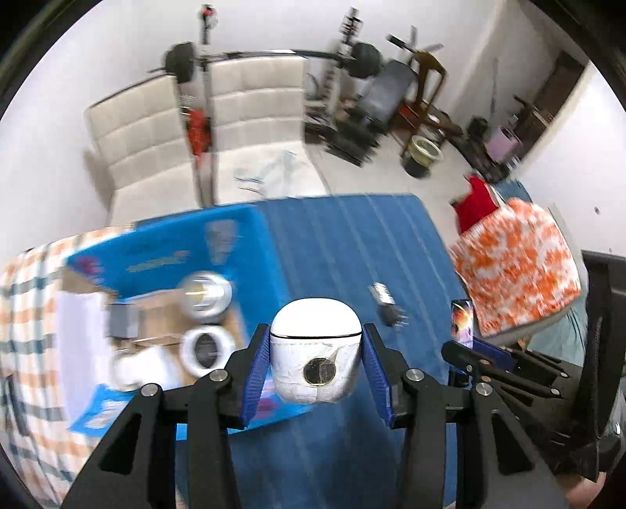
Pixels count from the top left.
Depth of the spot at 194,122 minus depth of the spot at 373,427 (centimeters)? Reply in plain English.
97.2 centimetres farther.
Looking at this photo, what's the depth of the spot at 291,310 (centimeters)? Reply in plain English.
It's roughly 11.6 centimetres from the lens.
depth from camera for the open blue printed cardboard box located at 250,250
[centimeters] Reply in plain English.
Roughly 30.8 centimetres from the viewpoint.
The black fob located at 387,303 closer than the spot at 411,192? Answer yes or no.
yes
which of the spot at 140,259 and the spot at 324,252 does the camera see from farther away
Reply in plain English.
I'd go with the spot at 324,252.
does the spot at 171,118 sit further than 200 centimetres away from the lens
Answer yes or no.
no
